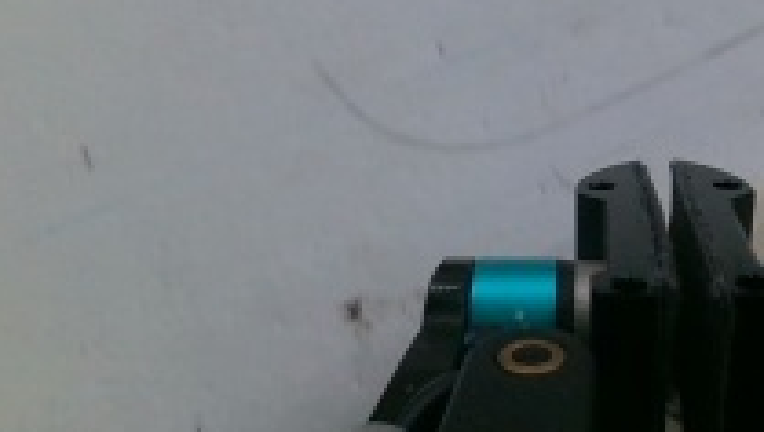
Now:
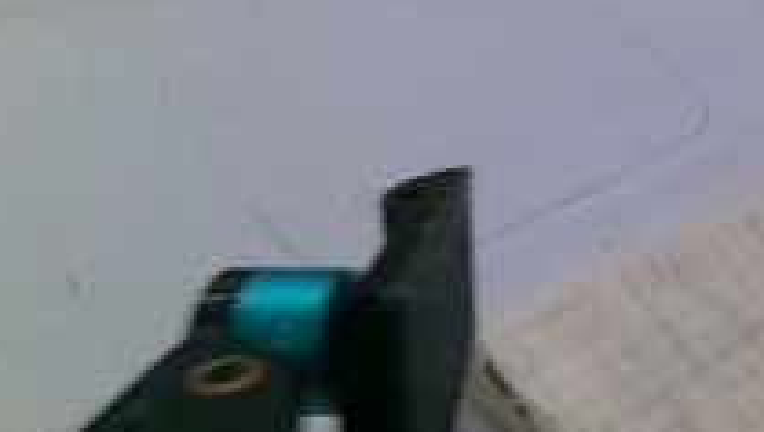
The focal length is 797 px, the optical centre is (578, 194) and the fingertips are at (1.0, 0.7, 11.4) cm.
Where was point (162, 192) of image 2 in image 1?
[197, 34]
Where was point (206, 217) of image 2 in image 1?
[253, 69]
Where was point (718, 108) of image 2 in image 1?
out of view
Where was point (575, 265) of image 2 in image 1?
[729, 140]
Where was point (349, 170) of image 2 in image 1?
[431, 5]
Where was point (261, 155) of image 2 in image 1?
out of view
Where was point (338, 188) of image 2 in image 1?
[416, 30]
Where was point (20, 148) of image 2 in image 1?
out of view
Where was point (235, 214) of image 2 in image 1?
[289, 64]
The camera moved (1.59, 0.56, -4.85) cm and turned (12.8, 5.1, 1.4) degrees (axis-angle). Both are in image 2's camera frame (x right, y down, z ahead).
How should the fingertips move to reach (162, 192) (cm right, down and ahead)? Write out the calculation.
In image 1: (197, 34)
Lens distortion: small
With the camera's turn undone = (197, 34) rotated by (-12.8, -5.1, -1.4) degrees = (112, 221)
Disparity in x = 112 - 162 = -50 px
Pixels from centre = 112 - 578 = -466 px
Depth = (focal length * move right - pixels from centre * move ahead) / disparity = (797 * 1.59 - (-466) * (-4.85)) / (-50) = (1267.23 - 2260.1) / (-50) = -992.87 / (-50) = 19.9 cm
Right of the camera = (x - centre x) * depth / focal length = (162 - 578) * 19.9 / 797 = -10.4 cm
Down from the camera = (y - centre y) * depth / focal length = (192 - 194) * 19.9 / 797 = 0.0 cm
Offset = (right, down, depth) - fingertips = (-10.4, 0.0, 19.9) - (1.0, 0.7, 11.4) = (-11.4, -0.7, 8.5) cm
Between the fingers? no
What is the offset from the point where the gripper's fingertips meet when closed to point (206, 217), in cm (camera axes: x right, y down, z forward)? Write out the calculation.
In image 1: (253, 69)
Lens distortion: small
With the camera's turn undone = (253, 69) rotated by (-12.8, -5.1, -1.4) degrees = (169, 256)
Disparity in y = 256 - 217 = 39 px
Pixels from centre = 256 - 194 = 62 px
Depth = (focal length * move down - pixels from centre * move ahead) / disparity = (797 * 0.56 - 62 * (-4.85)) / 39 = (446.32 - (-300.7)) / 39 = 747.02 / 39 = 19.2 cm
Right of the camera = (x - centre x) * depth / focal length = (206 - 578) * 19.2 / 797 = -9.0 cm
Down from the camera = (y - centre y) * depth / focal length = (217 - 194) * 19.2 / 797 = 0.6 cm
Offset = (right, down, depth) - fingertips = (-9.0, 0.6, 19.2) - (1.0, 0.7, 11.4) = (-10.0, -0.1, 7.8) cm
Between the fingers? no
